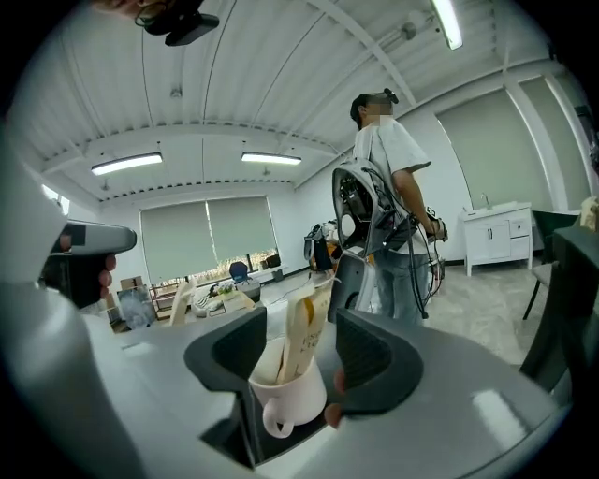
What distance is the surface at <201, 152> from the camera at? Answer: 71.7 in.
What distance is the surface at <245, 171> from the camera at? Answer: 114.6 in.
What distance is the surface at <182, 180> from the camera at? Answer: 91.5 in.
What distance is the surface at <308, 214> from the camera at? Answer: 159.1 in.
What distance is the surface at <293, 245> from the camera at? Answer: 160.0 in.
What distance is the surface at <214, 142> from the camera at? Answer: 68.6 in.
